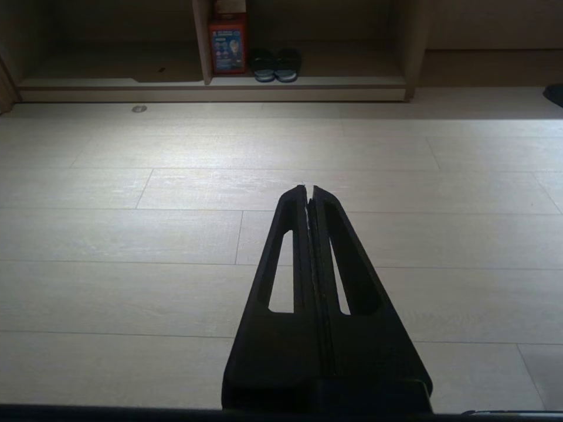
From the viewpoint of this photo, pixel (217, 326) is 82.6cm away.
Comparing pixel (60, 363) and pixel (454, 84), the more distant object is pixel (454, 84).
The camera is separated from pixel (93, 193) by 115.0cm.
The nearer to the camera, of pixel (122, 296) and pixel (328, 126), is pixel (122, 296).
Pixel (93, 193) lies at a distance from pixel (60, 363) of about 54.6cm.
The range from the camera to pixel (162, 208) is 109.9cm.
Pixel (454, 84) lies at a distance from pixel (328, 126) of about 66.0cm.
